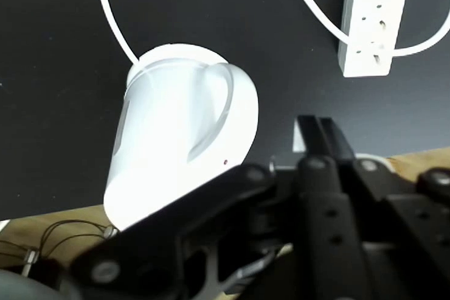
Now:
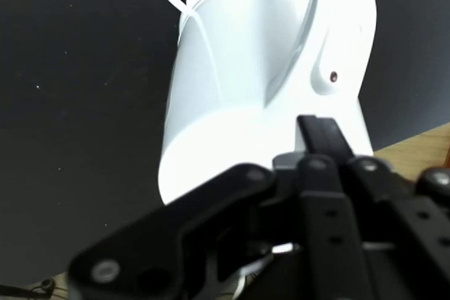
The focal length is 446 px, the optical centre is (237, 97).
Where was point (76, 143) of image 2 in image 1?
[16, 130]
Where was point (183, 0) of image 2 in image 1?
[137, 56]
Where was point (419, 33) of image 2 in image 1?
[289, 114]
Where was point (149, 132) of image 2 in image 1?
[80, 135]
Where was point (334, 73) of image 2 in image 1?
[226, 160]
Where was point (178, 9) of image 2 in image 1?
[131, 61]
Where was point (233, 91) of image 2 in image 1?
[166, 151]
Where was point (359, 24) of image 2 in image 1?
[245, 135]
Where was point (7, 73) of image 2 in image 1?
out of view
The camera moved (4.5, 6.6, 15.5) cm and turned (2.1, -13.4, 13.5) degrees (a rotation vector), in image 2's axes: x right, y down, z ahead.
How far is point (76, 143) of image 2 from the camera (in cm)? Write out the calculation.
Match in image 1: (16, 130)
Lens distortion: small
With the camera's turn undone = (16, 130) rotated by (-2.1, 13.4, -13.5) degrees = (147, 179)
Shift in x = 147 - 76 = 71 px
Pixels from centre = 147 - 237 = -90 px
Depth = (focal length * move right - pixels from centre * move ahead) / shift = (446 * 4.5 - (-90) * 15.5) / 71 = (2007 - (-1395)) / 71 = 3402 / 71 = 47.9 cm
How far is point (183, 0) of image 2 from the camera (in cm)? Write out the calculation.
Match in image 1: (137, 56)
Lens distortion: small
With the camera's turn undone = (137, 56) rotated by (-2.1, 13.4, -13.5) degrees = (237, 85)
Shift in y = 85 - 0 = 85 px
Pixels from centre = 85 - 97 = -12 px
Depth = (focal length * move down - pixels from centre * move ahead) / shift = (446 * 6.6 - (-12) * 15.5) / 85 = (2943.6 - (-186)) / 85 = 3129.6 / 85 = 36.8 cm
